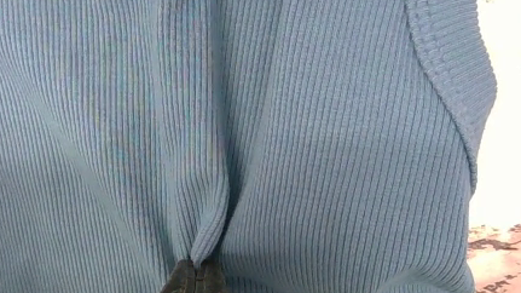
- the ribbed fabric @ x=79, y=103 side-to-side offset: 3.5 centimetres left
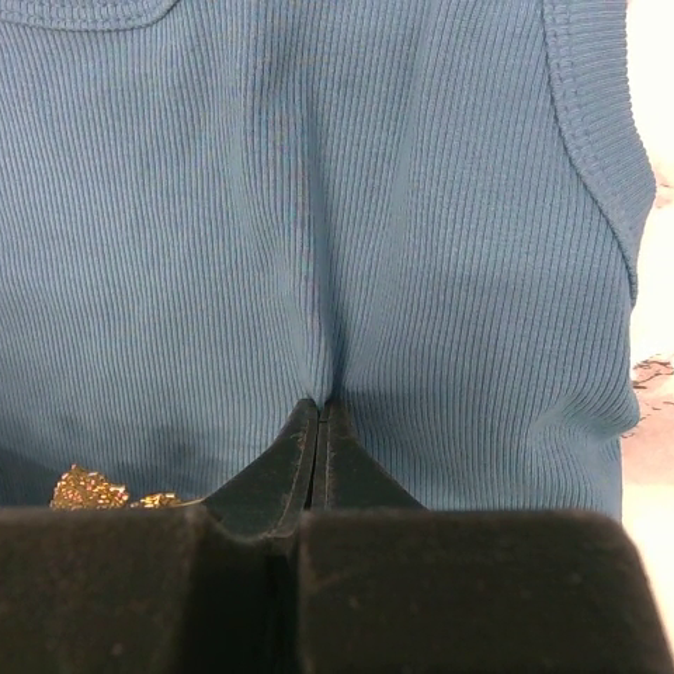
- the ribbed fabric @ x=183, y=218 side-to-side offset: 3.4 centimetres left
